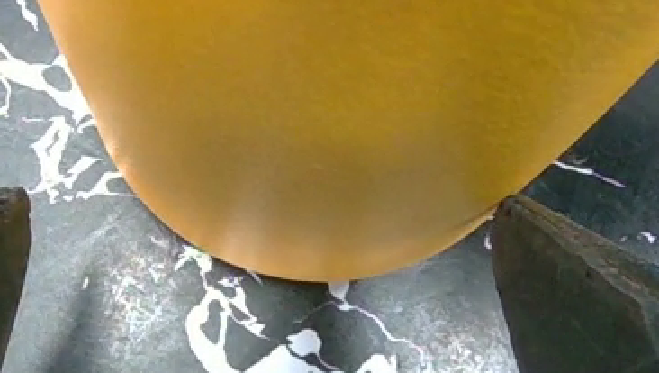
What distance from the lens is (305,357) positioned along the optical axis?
20.7cm

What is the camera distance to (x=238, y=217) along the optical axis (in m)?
0.160

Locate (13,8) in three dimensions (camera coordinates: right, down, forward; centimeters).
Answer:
(-9.2, -5.2, 21.6)

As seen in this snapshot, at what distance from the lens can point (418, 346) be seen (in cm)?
21.2

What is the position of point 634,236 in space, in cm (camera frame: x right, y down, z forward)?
(8.6, 1.4, 22.8)

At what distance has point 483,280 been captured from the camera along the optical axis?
219 mm

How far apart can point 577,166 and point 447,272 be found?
5.0 centimetres

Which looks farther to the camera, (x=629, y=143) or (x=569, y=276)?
(x=629, y=143)

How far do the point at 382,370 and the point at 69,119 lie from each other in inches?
4.27

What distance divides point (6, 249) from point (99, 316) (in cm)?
7.0

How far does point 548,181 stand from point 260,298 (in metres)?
0.088

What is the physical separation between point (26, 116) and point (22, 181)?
1.8 cm

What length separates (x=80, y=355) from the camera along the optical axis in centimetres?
19.9

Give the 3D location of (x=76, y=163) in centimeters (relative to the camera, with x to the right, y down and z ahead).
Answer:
(-6.9, -0.6, 20.9)

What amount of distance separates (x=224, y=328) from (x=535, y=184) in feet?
0.315

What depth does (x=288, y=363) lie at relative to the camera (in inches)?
8.12

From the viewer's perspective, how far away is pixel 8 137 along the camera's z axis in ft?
0.681

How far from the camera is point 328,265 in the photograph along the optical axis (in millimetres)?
187

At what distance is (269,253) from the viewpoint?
0.599 ft
